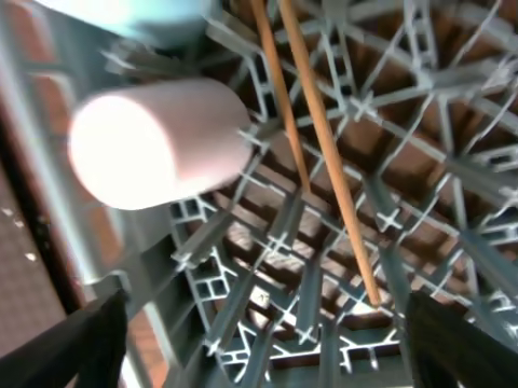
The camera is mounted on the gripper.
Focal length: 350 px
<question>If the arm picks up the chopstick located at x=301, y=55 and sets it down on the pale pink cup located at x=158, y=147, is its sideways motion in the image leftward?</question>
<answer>yes</answer>
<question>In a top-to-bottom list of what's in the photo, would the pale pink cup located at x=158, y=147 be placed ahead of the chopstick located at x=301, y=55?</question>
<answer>no</answer>
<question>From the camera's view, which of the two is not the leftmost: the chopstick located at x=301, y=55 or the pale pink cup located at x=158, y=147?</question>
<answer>the chopstick</answer>
